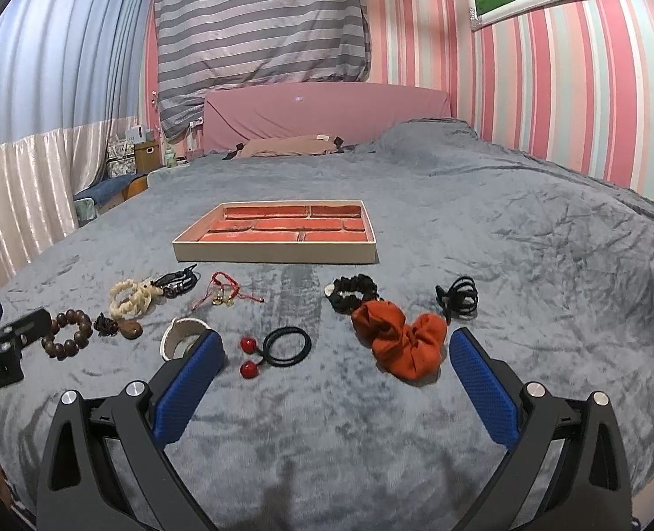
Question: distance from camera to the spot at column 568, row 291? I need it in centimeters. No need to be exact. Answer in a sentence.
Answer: Measured from the camera, the spot at column 568, row 291 is 30 centimeters away.

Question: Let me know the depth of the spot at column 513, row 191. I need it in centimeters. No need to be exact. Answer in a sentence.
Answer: The range from the camera to the spot at column 513, row 191 is 54 centimeters.

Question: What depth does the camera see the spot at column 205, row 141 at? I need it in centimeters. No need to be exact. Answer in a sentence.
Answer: The camera sees the spot at column 205, row 141 at a depth of 191 centimeters.

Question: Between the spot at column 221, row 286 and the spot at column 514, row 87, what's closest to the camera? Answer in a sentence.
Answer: In the depth comparison of the spot at column 221, row 286 and the spot at column 514, row 87, the closer one is the spot at column 221, row 286.

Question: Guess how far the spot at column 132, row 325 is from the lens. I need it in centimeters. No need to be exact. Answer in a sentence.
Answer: The image puts the spot at column 132, row 325 at a depth of 27 centimeters.

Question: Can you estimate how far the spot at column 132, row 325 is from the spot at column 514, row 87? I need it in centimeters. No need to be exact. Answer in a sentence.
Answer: Taking depth into account, the spot at column 514, row 87 and the spot at column 132, row 325 are 187 centimeters apart.

